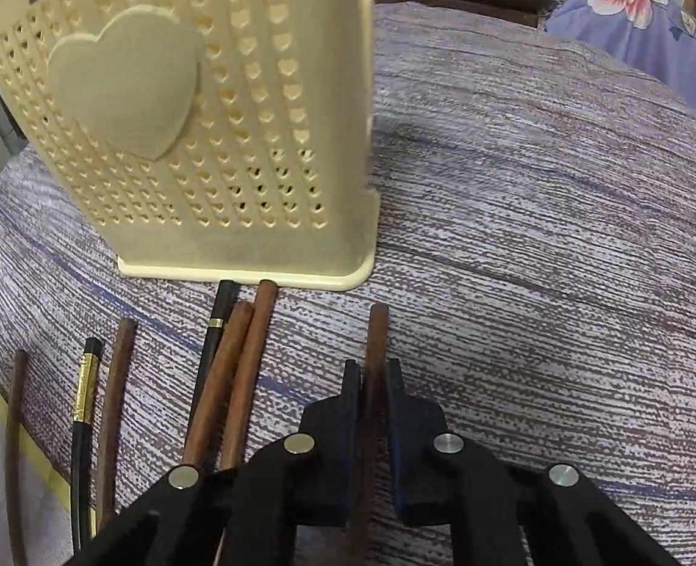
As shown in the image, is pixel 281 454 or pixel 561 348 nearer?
pixel 281 454

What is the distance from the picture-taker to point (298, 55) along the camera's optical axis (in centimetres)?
7.4

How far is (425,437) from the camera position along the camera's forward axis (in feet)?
0.273

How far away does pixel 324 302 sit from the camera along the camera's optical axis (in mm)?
151

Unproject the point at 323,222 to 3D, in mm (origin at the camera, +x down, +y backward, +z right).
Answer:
(-21, -127, -8)

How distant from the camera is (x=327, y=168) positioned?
0.105 meters

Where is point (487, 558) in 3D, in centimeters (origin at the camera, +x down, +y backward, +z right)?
(4.6, -4.6, 2.2)

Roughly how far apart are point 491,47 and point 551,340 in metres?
0.313

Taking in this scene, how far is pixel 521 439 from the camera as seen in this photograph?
112mm

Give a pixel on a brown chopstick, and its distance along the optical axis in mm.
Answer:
[376, 346], 134 mm

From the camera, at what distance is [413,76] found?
0.853ft

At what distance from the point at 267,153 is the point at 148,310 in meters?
0.100

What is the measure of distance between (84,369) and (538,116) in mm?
308

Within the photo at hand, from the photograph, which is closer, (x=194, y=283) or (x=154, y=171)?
(x=154, y=171)

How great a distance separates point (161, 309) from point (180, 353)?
0.086ft

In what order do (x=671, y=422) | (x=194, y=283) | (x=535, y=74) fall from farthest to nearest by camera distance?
1. (x=535, y=74)
2. (x=194, y=283)
3. (x=671, y=422)

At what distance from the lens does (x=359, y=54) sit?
0.082 metres

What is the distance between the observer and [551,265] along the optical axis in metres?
0.150
